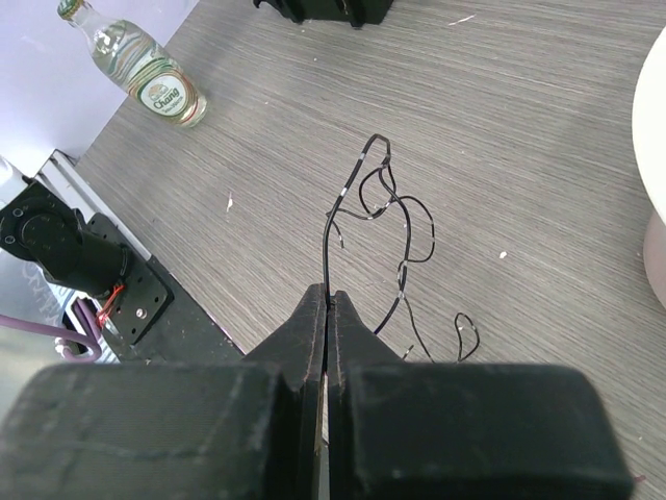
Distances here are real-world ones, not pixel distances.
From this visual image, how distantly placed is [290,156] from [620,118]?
0.28 m

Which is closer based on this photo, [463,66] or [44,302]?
[463,66]

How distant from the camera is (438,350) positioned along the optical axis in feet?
0.96

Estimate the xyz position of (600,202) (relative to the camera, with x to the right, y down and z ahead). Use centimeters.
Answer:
(18.5, -3.3, 28.0)

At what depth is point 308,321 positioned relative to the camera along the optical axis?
0.11 meters

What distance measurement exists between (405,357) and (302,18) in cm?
41.0

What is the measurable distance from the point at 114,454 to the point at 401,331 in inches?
11.44

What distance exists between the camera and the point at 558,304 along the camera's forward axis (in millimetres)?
270

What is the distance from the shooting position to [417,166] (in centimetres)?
35.2

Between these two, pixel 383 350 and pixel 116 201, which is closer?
pixel 383 350

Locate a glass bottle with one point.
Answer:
(146, 78)

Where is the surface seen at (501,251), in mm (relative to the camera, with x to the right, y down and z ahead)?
(122, 1, 297)

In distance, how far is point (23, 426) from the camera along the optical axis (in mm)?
31

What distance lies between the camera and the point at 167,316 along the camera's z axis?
418mm

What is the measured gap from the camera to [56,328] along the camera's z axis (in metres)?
0.45

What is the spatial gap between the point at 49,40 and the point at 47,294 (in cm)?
35.8

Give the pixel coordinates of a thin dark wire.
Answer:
(385, 208)

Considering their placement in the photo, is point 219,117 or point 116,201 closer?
point 219,117

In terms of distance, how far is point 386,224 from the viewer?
1.134 feet
